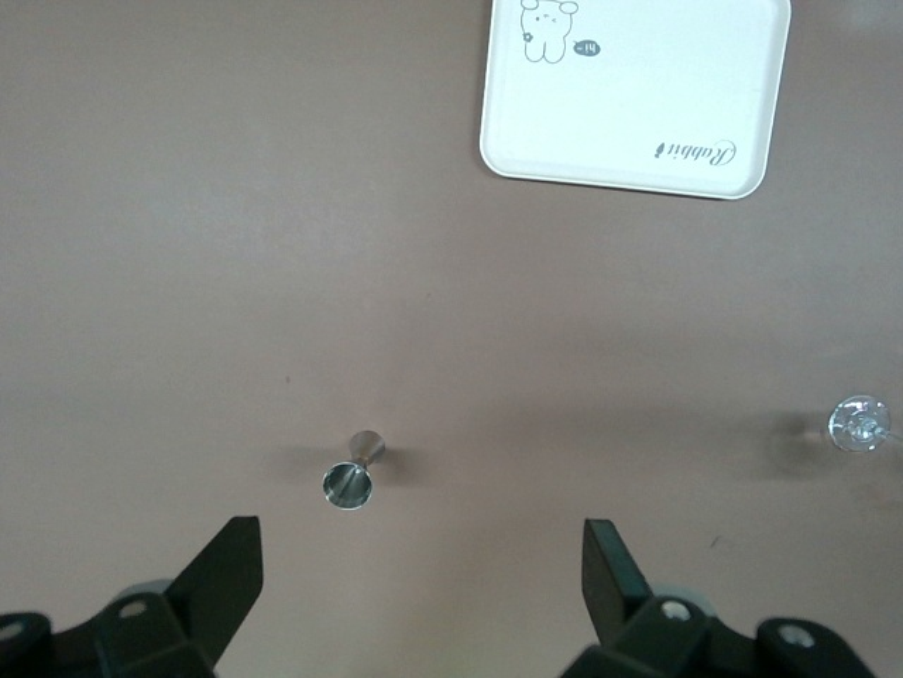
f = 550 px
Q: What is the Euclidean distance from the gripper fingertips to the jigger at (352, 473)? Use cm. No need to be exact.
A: About 38 centimeters.
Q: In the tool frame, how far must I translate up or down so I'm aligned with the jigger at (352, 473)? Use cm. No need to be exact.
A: Down 9 centimeters.
